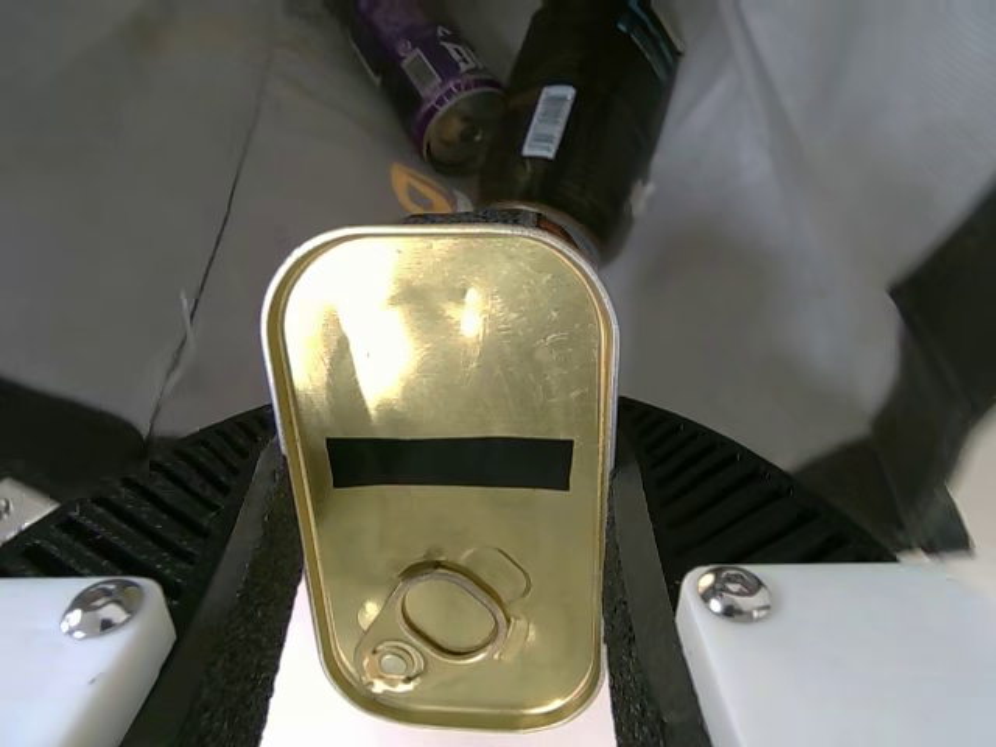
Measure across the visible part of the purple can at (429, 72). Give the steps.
Real span: about 5.0 cm
Edge pixels: (389, 98), (472, 46)
Apparent span = sqrt((472 - 389)^2 + (98 - 46)^2) = 98 px
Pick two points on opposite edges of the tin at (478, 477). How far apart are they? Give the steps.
Real span: about 5.2 cm
Edge pixels: (291, 477), (607, 477)
Apparent span = 607 - 291 = 316 px
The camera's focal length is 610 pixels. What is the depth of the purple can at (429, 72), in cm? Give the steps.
Depth = focal length * real span / apparent span = 610 * 5.0 / 98 = 31.1 cm
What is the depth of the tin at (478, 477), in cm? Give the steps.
Depth = focal length * real span / apparent span = 610 * 5.2 / 316 = 10.0 cm
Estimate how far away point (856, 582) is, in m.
0.064
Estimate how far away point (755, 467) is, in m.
0.090
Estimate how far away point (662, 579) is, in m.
0.073
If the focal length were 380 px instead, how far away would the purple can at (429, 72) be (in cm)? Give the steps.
Depth = focal length * real span / apparent span = 380 * 5.0 / 98 = 19.4 cm
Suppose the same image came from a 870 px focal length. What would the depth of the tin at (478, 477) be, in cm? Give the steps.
Depth = focal length * real span / apparent span = 870 * 5.2 / 316 = 14.3 cm
